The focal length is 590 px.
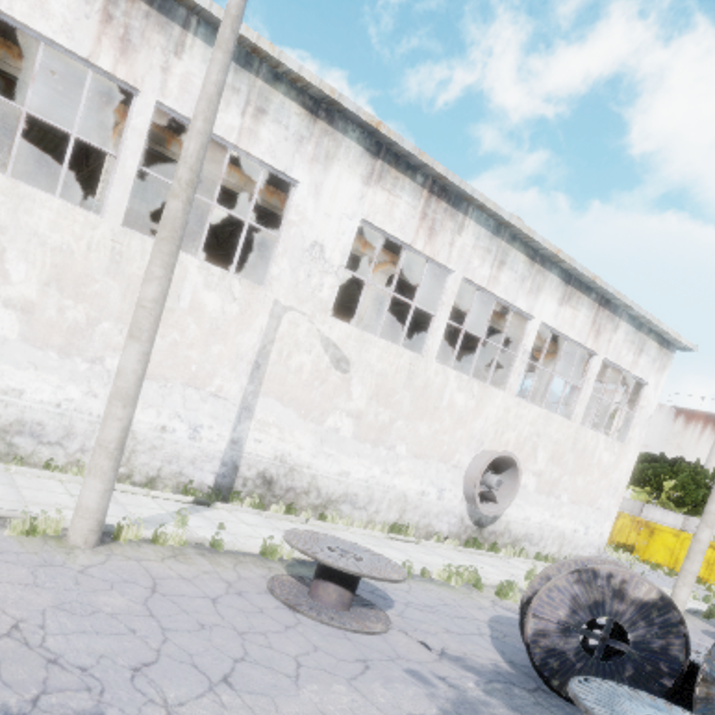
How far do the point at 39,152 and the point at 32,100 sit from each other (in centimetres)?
566

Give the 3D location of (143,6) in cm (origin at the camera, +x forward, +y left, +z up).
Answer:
(1234, 428, 678)

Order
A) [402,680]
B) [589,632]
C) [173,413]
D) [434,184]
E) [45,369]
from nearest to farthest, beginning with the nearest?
1. [402,680]
2. [589,632]
3. [45,369]
4. [173,413]
5. [434,184]

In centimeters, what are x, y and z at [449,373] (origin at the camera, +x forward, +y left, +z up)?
(1884, -269, -60)

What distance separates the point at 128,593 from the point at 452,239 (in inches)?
556

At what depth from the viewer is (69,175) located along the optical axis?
24253mm

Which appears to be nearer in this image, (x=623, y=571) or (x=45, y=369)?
(x=623, y=571)

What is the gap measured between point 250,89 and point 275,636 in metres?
11.7

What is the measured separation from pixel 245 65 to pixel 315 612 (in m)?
11.6

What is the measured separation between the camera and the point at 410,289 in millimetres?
31085

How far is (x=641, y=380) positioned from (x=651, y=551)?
17.3 m

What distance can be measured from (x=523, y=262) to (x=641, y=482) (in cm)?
3611

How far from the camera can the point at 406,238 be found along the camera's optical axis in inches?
677

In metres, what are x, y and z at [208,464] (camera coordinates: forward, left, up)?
(14.02, 3.69, -2.63)

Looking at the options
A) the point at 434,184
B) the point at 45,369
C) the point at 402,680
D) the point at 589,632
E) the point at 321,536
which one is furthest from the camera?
the point at 434,184

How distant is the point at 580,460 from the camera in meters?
23.8

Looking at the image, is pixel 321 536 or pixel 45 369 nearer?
pixel 321 536

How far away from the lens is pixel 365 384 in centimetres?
1685

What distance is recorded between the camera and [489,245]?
19250 millimetres

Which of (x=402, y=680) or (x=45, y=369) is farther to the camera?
(x=45, y=369)

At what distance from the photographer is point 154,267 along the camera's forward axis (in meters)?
8.38

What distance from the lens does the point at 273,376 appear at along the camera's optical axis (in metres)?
15.0

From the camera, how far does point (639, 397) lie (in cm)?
2611
